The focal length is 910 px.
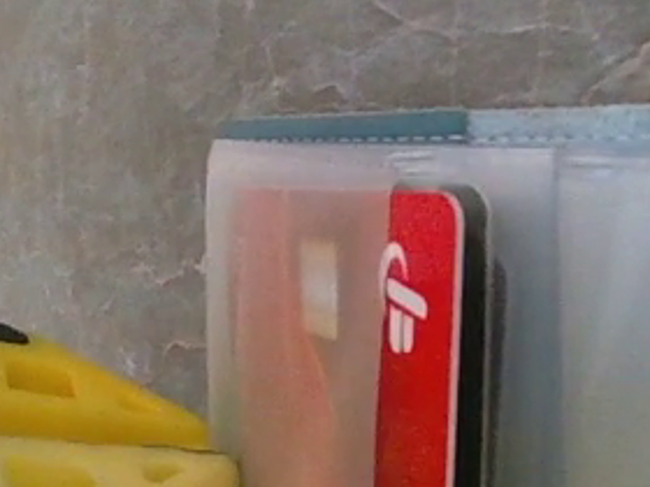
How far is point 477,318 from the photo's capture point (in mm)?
88

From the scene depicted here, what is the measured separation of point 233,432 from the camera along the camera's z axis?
14.3cm

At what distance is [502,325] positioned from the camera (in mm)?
94

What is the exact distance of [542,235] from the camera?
3.55 inches

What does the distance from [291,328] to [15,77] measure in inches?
6.89

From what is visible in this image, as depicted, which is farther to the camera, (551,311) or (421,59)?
(421,59)

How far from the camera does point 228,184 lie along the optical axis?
0.151 meters

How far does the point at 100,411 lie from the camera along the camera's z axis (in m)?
0.134

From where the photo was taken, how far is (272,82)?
14.7cm

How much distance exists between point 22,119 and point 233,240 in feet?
0.462

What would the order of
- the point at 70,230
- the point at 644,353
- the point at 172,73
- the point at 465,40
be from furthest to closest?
the point at 70,230 > the point at 172,73 > the point at 465,40 > the point at 644,353

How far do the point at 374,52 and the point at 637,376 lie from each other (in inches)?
2.48

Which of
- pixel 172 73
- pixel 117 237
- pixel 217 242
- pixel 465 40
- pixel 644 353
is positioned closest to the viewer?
pixel 644 353

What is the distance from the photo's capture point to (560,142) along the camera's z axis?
92 millimetres

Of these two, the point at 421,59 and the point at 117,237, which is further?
the point at 117,237

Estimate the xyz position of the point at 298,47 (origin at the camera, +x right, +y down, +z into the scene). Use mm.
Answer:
(-4, -30, 141)

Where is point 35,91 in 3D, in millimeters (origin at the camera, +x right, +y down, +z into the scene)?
(-77, -41, 252)

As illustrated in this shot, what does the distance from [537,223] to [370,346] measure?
28 millimetres

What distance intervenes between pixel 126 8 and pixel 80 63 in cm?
3.0

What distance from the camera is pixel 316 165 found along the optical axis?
126mm

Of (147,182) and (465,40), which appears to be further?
(147,182)

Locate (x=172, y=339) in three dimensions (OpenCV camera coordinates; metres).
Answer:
(-0.029, 0.019, 0.179)
